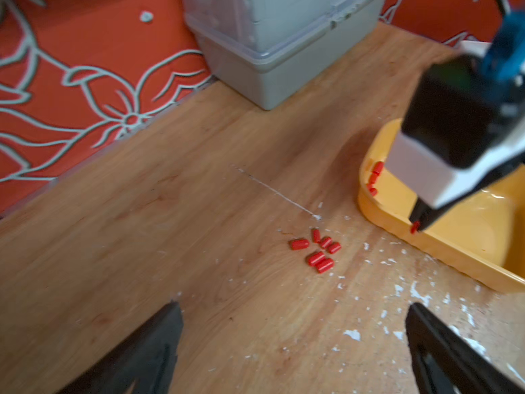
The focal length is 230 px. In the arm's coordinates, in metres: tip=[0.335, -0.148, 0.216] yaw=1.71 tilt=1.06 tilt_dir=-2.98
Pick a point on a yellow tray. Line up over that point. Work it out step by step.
Yellow tray: pixel (513, 236)
Going straight down, the gripper lands at: (295, 334)
Offset right in the image: about 0.301 m
Offset up in the image: about 0.106 m
Image right, in the arm's axes = (cos(yaw), sin(yaw)) = (cos(1.71), sin(1.71)) = (-0.139, 0.990)
Image up, in the arm's axes = (-sin(yaw), cos(yaw)) = (-0.990, -0.139)
Move = offset right * image right + offset up * image up = 0.301 * (-0.139, 0.990) + 0.106 * (-0.990, -0.139) = (-0.147, 0.283) m
New position = tip + move = (0.335, -0.148) + (-0.147, 0.283) = (0.188, 0.135) m
Distance to move = sqrt((-0.147)^2 + 0.283^2) = 0.319 m
Lined up already (within 0.02 m)? 0.319 >= 0.02, so no
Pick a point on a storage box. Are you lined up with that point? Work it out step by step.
Storage box: pixel (265, 71)
Going straight down, the gripper lands at: (295, 334)
Offset right in the image: about -0.043 m
Offset up in the image: about 0.333 m
Image right, in the arm's axes = (cos(yaw), sin(yaw)) = (cos(1.71), sin(1.71)) = (-0.139, 0.990)
Image up, in the arm's axes = (-sin(yaw), cos(yaw)) = (-0.990, -0.139)
Move = offset right * image right + offset up * image up = -0.043 * (-0.139, 0.990) + 0.333 * (-0.990, -0.139) = (-0.324, -0.089) m
New position = tip + move = (0.335, -0.148) + (-0.324, -0.089) = (0.011, -0.237) m
Distance to move = sqrt((-0.324)^2 + (-0.089)^2) = 0.336 m
Lined up (within 0.02 m)? 0.336 >= 0.02, so no
